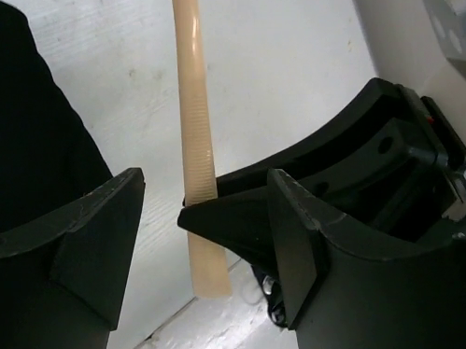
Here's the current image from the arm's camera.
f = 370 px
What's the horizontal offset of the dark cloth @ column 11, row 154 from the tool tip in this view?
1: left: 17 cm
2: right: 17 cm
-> 1
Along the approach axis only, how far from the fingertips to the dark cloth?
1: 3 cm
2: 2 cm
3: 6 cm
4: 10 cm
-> 4
